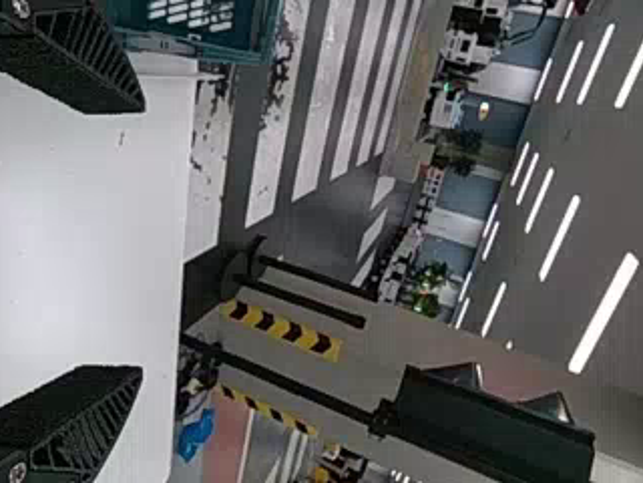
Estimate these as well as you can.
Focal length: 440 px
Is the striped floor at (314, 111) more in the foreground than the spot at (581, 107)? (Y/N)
Y
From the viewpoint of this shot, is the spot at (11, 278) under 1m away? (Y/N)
Y
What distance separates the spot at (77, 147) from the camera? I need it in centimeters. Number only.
44.4
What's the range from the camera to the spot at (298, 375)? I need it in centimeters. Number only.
272.4
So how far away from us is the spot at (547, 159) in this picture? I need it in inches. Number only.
336.6
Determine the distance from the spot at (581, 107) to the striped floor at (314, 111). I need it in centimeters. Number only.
596.2
